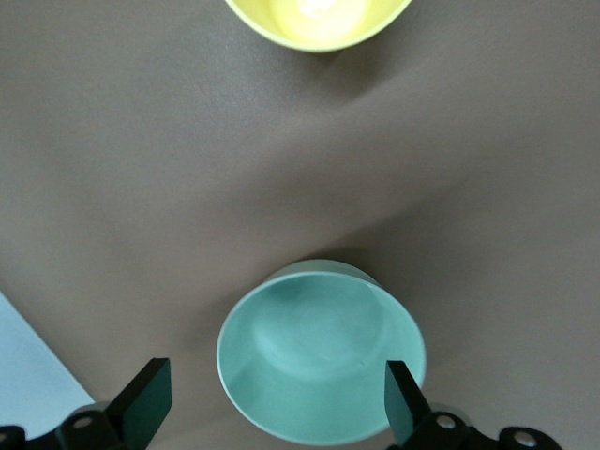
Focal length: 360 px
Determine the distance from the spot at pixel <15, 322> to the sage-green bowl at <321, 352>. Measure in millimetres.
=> 219 mm
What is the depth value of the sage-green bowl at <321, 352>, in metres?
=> 0.262 m
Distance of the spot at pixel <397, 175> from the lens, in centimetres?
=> 21.8 cm
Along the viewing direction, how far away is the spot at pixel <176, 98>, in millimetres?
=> 208 mm
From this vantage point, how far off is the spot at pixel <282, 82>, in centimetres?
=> 20.4 cm
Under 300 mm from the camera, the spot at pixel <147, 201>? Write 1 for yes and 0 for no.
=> 1
